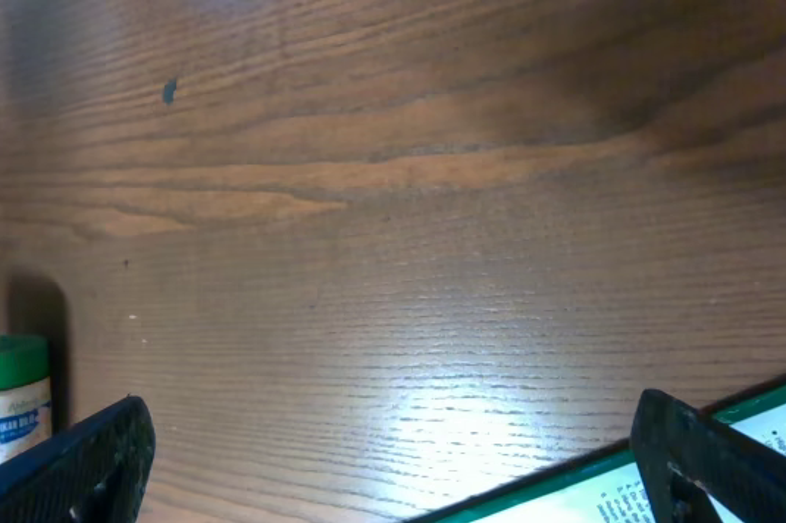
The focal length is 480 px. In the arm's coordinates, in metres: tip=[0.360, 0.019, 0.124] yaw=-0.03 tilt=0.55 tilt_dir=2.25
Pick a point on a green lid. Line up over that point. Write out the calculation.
Green lid: pixel (0, 362)
Where the gripper would land: (493, 333)
Gap right in the picture ≈ -0.296 m
Gap up in the picture ≈ -0.032 m
Picture right, in the arm's axes = (cos(yaw), sin(yaw)) = (cos(-0.03), sin(-0.03)) = (1.000, -0.030)
Picture up, in the arm's axes = (-sin(yaw), cos(yaw)) = (0.030, 1.000)
Move = gap right × picture right + gap up × picture up = -0.296 × (1.000, -0.030) + (-0.032) × (0.030, 1.000) = (-0.297, -0.023) m
New position = tip + move = (0.360, 0.019) + (-0.297, -0.023) = (0.063, -0.004) m
Distance to move = √((-0.297)² + (-0.023)²) = 0.298 m
Lined up already (within 0.02 m)? 0.298 ≥ 0.02, so no
